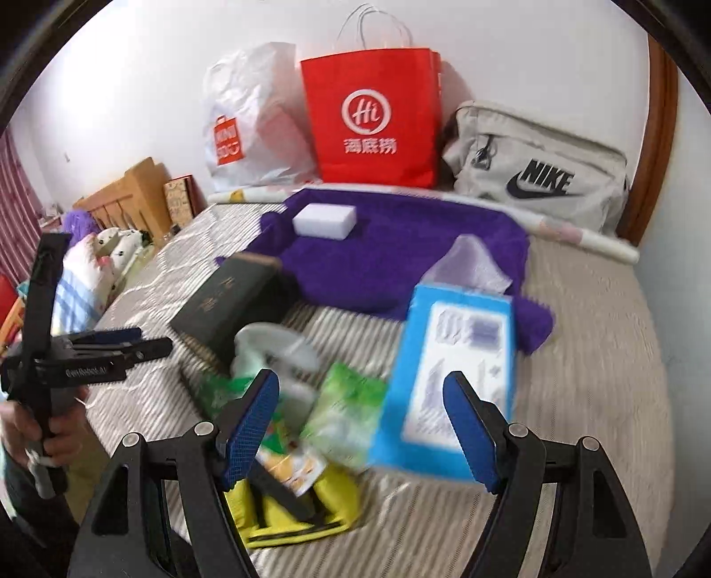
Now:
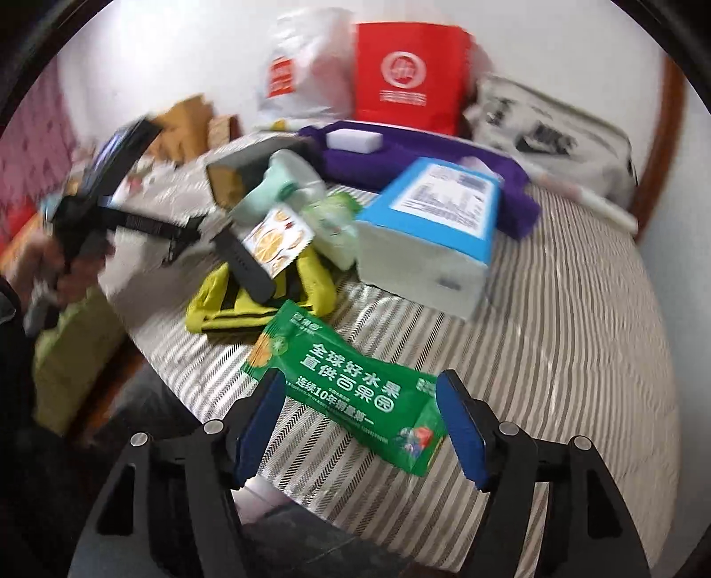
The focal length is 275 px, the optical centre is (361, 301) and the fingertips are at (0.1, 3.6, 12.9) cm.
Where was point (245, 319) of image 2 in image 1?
[285, 537]
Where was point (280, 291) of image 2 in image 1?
[310, 511]
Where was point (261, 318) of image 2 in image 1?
[299, 535]
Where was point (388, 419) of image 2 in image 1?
out of view
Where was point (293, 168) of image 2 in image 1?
[271, 343]
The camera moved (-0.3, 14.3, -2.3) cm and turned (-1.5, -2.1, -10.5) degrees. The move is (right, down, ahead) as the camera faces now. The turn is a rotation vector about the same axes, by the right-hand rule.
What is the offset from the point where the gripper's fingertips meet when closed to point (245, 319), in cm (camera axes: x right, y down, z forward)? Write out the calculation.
In image 1: (285, 537)
Lens distortion: too large to triangulate
Estimated depth ≈ 16.9 cm
Right of the camera ≈ -7.6 cm
Down from the camera ≈ 1.1 cm
Offset = (right, down, depth) - fingertips = (-7.6, 1.1, 16.9) - (0.1, 3.6, 12.9) = (-7.7, -2.5, 4.0) cm
Between the fingers? no
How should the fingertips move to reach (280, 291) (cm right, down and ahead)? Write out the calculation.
In image 1: (310, 511)
Lens distortion: too large to triangulate
Estimated depth ≈ 18.2 cm
Right of the camera = (x - centre x) * depth / focal length = (280 - 361) * 18.2 / 275 = -5.4 cm
Down from the camera = (y - centre y) * depth / focal length = (291 - 301) * 18.2 / 275 = -0.7 cm
Offset = (right, down, depth) - fingertips = (-5.4, -0.7, 18.2) - (0.1, 3.6, 12.9) = (-5.5, -4.3, 5.3) cm
Between the fingers? no
